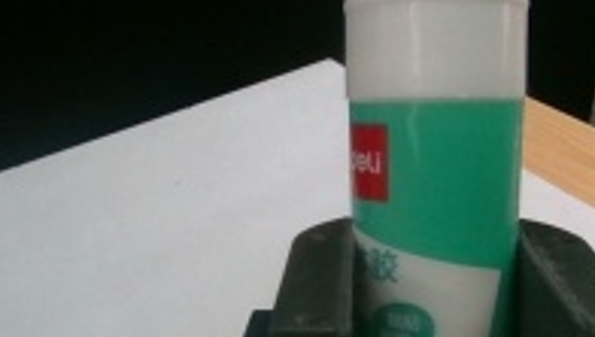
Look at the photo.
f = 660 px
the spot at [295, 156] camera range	43 centimetres
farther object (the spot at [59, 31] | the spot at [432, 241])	the spot at [59, 31]
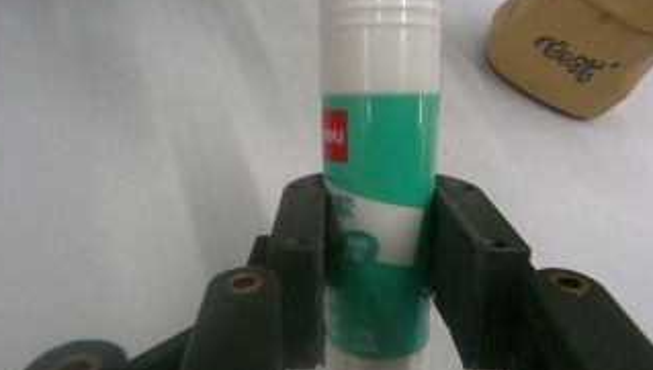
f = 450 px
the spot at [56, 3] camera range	22 centimetres
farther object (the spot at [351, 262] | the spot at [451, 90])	the spot at [451, 90]
